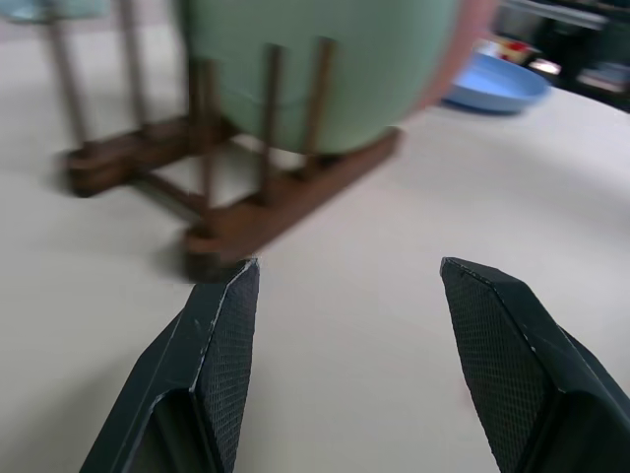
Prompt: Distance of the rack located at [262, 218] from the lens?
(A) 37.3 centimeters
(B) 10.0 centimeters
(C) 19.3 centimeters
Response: C

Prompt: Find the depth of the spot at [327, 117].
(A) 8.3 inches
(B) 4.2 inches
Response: A

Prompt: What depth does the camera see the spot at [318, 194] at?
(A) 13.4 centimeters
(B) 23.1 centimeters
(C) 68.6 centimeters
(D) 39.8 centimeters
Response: B

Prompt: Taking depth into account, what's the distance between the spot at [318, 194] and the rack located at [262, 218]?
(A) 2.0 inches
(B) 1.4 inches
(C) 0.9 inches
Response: A

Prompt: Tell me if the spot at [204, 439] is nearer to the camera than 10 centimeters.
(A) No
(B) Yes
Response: B

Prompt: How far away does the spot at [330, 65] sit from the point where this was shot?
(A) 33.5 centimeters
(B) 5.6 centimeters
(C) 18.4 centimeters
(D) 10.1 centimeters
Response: C

